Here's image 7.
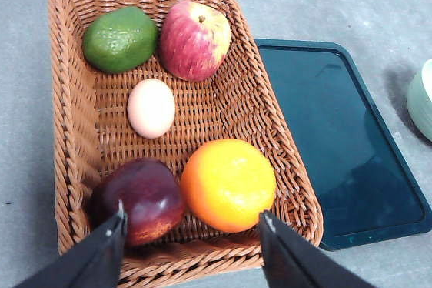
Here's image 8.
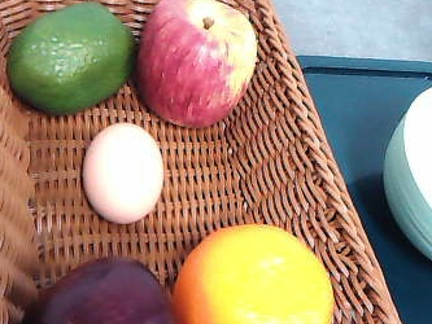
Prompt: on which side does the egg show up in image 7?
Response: Left.

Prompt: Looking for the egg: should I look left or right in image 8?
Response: Left.

